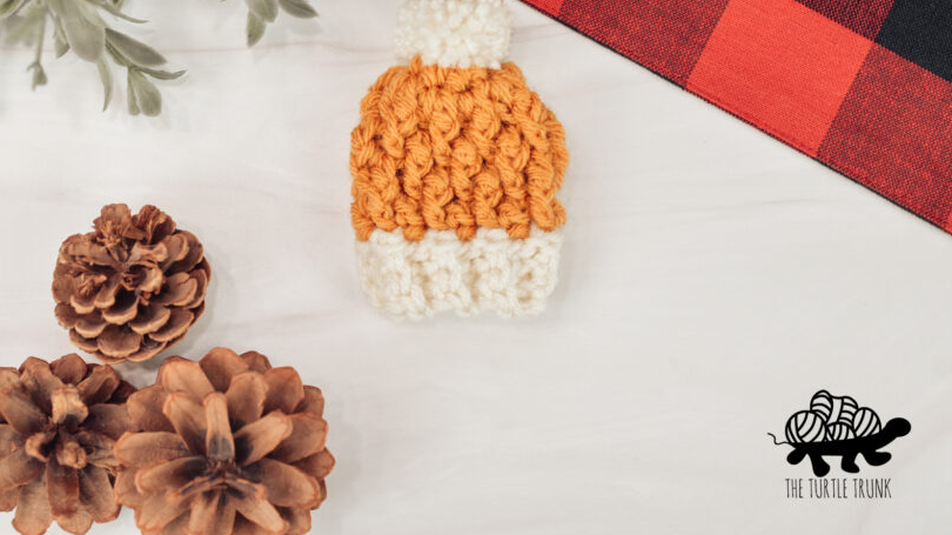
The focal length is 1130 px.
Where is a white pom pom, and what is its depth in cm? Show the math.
Pixel: (455, 25)
Endpoints: (397, 24), (509, 26)
Apparent span = sqrt((509 - 397)^2 + (26 - 24)^2) = 112 px
Real span: about 3.2 cm
Depth = focal length * real span / apparent span = 1130 * 3.2 / 112 = 32.3 cm
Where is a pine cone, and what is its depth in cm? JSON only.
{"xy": [51, 442], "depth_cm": 30.9}
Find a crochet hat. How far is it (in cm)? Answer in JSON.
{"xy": [457, 166], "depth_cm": 32.4}
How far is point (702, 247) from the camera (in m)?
0.350
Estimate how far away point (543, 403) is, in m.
0.343
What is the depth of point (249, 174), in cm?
35.0
